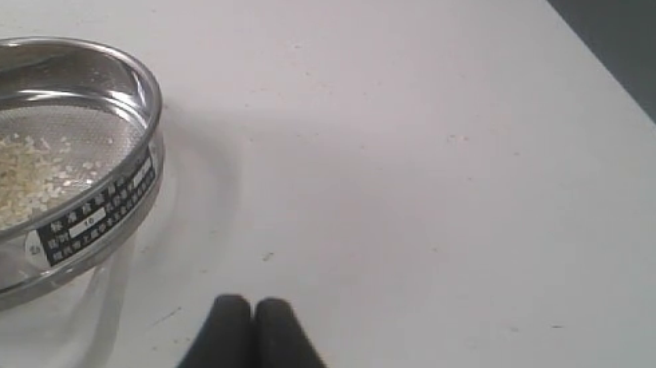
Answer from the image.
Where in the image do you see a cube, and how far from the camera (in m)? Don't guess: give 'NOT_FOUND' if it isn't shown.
NOT_FOUND
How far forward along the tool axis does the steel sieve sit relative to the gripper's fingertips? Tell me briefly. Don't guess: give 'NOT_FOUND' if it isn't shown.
That'd be 0.335 metres.
